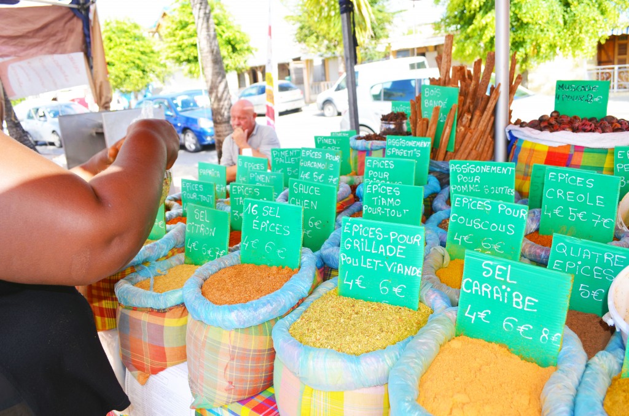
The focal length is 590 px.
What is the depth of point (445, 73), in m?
3.055
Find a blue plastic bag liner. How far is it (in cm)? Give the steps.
Pixel: (332, 360)
Edge pixels: (273, 342), (392, 365)
Apparent size = √((392 - 273)² + (365 - 342)²) = 121 px
Real size ≈ 28.6 cm
Depth = focal length × real size / apparent size = 590 × 28.6 / 121 = 139.5 cm
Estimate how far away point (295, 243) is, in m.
1.834
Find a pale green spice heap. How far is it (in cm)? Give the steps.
Pixel: (356, 324)
Edge pixels: (290, 326), (426, 321)
Apparent size = √((426 - 290)² + (326 - 321)²) = 136 px
Real size ≈ 35.1 cm
Depth = focal length × real size / apparent size = 590 × 35.1 / 136 = 152.3 cm
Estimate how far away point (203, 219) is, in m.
2.076
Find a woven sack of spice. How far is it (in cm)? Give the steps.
Pixel: (236, 335)
Edge pixels: (191, 407), (303, 248)
Apparent size = √((303 - 191)² + (407 - 248)²) = 194 px
Real size ≈ 53.6 cm
Depth = focal length × real size / apparent size = 590 × 53.6 / 194 = 163.0 cm
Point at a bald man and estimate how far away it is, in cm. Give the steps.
Pixel: (246, 137)
Edge pixels: (232, 181), (253, 104)
Apparent size = √((253 - 232)² + (181 - 104)²) = 80 px
Real size ≈ 55.9 cm
Depth = focal length × real size / apparent size = 590 × 55.9 / 80 = 412.3 cm
